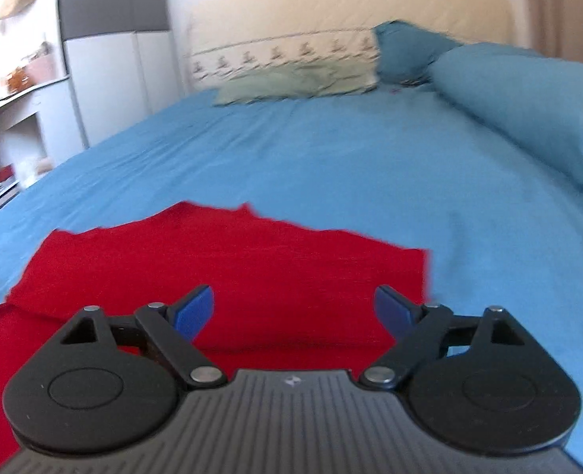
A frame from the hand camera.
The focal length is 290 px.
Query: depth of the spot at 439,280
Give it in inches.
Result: 8.1 in from the camera.
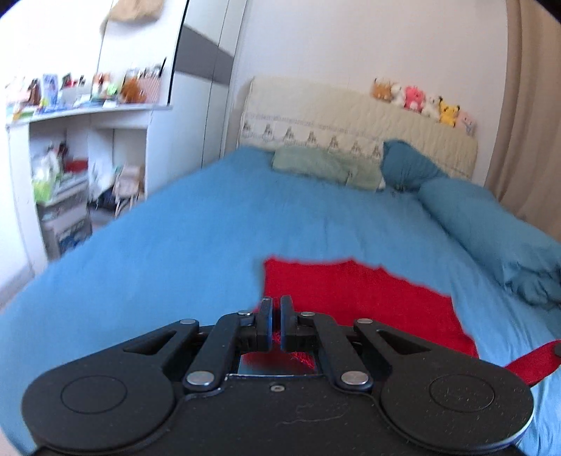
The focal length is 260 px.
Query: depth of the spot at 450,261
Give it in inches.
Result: 29.6 in from the camera.
